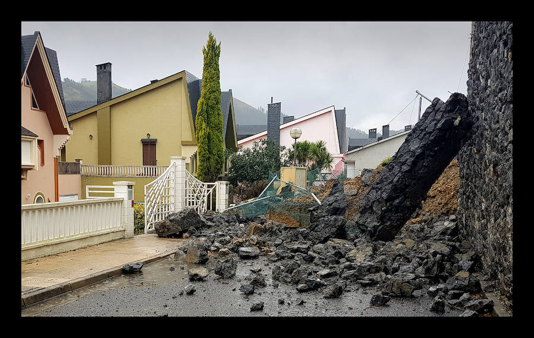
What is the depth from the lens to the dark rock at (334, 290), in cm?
531.6
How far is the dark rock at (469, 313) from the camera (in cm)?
431.2
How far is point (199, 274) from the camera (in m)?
6.230
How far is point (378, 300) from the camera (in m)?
4.953
